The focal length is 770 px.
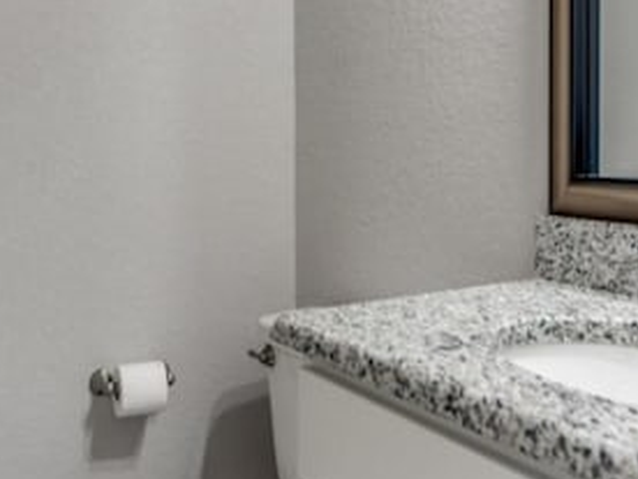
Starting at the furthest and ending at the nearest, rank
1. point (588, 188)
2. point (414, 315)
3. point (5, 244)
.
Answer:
point (5, 244)
point (588, 188)
point (414, 315)

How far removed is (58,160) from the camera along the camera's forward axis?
1.49 meters

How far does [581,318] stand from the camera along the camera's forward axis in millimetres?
986

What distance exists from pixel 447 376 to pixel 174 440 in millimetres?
1131

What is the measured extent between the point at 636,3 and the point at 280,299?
1024 millimetres

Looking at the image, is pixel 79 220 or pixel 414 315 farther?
pixel 79 220

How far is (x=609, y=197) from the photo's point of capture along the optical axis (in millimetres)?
1146

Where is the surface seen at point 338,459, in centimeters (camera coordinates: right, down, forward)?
(2, 24, 89)

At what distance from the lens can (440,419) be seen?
738mm

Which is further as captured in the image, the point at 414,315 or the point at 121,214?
the point at 121,214

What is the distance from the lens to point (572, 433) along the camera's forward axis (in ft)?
1.98

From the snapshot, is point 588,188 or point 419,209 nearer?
point 588,188

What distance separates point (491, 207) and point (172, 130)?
0.70 metres

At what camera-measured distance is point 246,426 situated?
1.84 meters

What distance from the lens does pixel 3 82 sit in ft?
4.65

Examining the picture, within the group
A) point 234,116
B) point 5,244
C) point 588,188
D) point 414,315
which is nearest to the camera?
point 414,315

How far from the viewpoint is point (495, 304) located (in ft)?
3.46

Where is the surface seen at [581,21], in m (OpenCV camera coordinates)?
(0.40, -0.34, 1.19)

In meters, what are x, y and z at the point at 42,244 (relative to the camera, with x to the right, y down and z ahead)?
(-0.55, 0.01, 1.49)

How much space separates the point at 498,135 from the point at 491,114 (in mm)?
38

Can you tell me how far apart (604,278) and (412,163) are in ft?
1.52

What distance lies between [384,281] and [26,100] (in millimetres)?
802

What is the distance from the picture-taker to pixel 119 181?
1571mm
